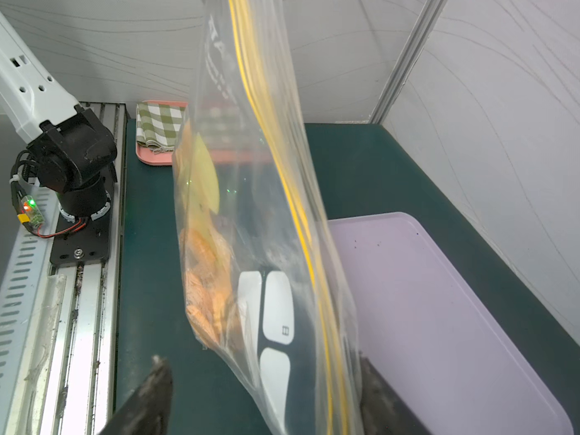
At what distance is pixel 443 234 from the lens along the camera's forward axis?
65.0cm

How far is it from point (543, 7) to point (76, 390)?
0.920 metres

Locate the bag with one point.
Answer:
(260,192)

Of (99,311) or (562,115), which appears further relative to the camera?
(562,115)

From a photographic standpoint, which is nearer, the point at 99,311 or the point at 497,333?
the point at 99,311

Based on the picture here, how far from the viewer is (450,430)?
0.378 metres

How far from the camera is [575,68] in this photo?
0.533 m

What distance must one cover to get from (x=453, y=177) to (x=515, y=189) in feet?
0.434

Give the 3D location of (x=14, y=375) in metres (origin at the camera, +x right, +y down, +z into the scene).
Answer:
(-0.297, 0.159, 0.268)

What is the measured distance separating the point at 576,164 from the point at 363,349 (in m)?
0.489

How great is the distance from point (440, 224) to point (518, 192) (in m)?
0.147

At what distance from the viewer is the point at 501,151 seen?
2.105ft

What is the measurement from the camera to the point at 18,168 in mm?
397

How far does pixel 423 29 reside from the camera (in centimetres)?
76.9

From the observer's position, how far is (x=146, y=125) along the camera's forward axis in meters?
0.569

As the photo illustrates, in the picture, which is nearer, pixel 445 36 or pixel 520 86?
pixel 520 86

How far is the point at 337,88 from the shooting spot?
2.655ft

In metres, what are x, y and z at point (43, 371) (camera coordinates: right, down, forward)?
(-0.272, 0.159, 0.278)
